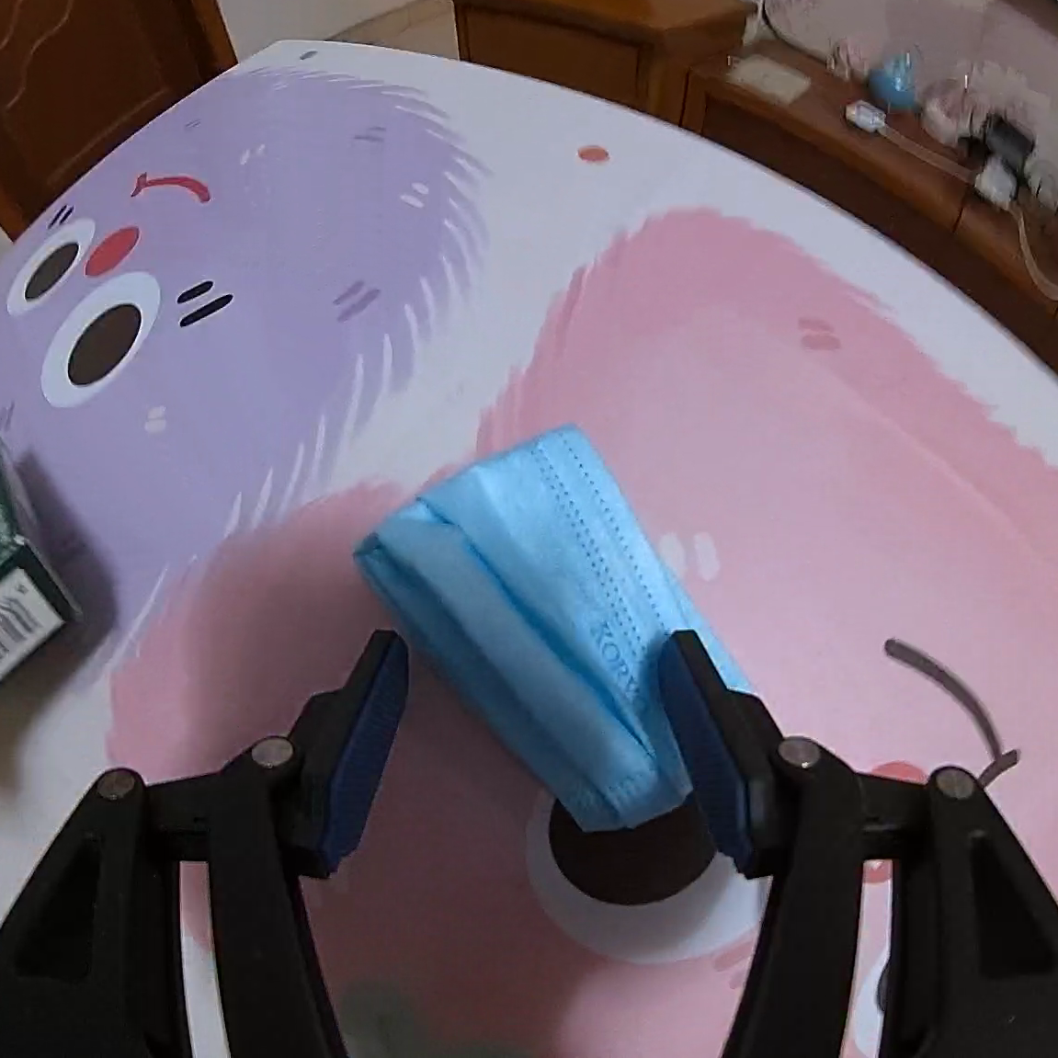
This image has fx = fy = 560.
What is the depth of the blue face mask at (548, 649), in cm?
11.7
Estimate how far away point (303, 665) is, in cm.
12.5
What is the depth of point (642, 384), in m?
0.154
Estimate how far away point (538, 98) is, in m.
0.215
